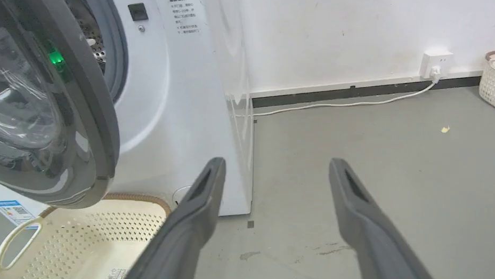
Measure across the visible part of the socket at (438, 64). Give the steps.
Physical size ≈ 10.6 cm
Edge pixels: (421, 64), (451, 64)
Apparent size = 451 − 421 = 30 px
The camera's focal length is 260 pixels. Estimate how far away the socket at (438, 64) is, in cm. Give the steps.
Distance = focal length × physical size ÷ apparent size = 260 × 10.6 ÷ 30 = 91.9 cm
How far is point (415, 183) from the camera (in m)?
0.699
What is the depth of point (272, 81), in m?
1.009
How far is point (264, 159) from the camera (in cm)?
83.0
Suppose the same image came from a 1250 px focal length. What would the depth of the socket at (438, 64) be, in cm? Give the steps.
Distance = focal length × physical size ÷ apparent size = 1250 × 10.6 ÷ 30 = 441.7 cm
